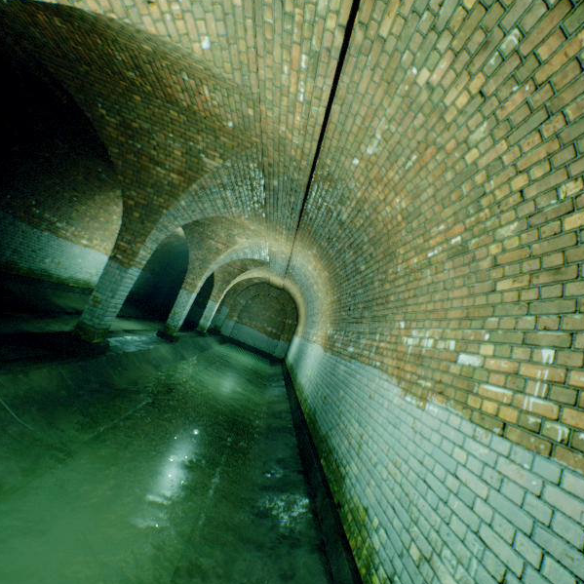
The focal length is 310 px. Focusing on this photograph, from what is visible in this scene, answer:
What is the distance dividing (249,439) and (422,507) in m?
4.50

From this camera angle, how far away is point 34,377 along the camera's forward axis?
172 inches

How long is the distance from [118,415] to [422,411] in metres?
4.56

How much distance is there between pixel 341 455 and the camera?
4.19 metres

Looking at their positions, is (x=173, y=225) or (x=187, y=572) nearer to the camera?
(x=187, y=572)

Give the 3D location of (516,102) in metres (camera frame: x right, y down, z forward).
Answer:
(1.38, -1.17, 1.90)

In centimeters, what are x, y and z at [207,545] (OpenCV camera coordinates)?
(-84, 249, 314)

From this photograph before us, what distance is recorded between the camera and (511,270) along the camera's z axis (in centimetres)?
213

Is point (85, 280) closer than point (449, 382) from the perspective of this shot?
No

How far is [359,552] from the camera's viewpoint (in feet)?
9.45

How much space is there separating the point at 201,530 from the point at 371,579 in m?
1.77

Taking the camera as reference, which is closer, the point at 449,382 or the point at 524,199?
the point at 524,199

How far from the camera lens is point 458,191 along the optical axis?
8.60ft

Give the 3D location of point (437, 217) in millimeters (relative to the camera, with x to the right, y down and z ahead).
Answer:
(1410, -722, 3011)

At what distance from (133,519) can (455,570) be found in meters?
3.03

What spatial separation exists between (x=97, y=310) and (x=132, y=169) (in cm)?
281

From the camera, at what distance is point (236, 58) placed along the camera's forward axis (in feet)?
10.6

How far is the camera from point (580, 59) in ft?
4.97

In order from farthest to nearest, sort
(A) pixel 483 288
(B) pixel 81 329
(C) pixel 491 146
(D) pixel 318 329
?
(D) pixel 318 329
(B) pixel 81 329
(A) pixel 483 288
(C) pixel 491 146

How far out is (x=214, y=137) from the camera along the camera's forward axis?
16.4ft

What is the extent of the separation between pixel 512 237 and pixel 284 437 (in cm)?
575

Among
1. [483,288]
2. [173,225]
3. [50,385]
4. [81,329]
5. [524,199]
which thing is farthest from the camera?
[173,225]

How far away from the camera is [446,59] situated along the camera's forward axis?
2180 millimetres
